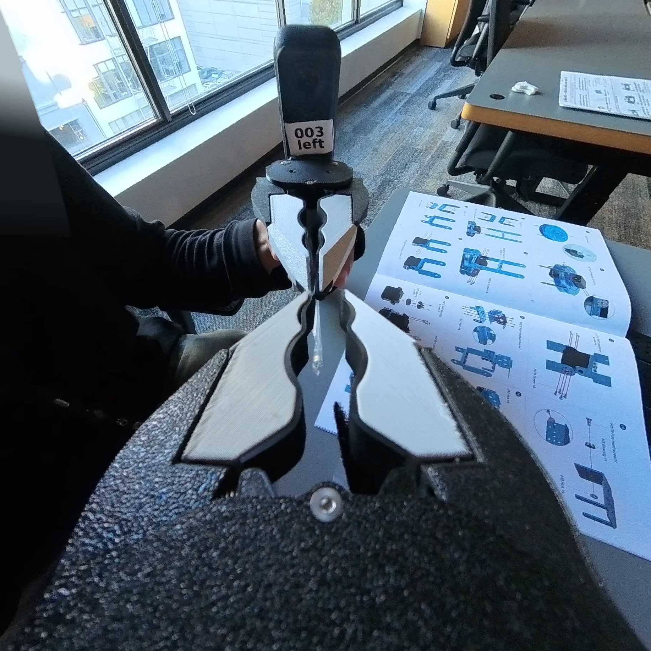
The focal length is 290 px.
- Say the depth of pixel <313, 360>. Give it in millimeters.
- About 292 mm.
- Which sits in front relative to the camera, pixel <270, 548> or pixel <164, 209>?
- Pixel <270, 548>.
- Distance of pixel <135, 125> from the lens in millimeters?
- About 1480 mm.
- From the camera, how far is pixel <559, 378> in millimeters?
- About 288 mm.
